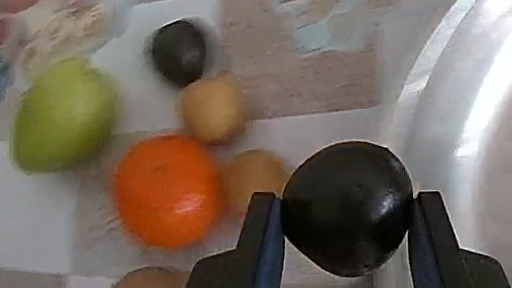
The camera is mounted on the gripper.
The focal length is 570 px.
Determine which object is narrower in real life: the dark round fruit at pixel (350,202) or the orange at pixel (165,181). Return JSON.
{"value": "dark round fruit"}
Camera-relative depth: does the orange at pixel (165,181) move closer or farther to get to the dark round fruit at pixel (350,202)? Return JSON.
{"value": "closer"}
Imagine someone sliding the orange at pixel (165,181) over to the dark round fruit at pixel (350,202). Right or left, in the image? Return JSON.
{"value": "right"}
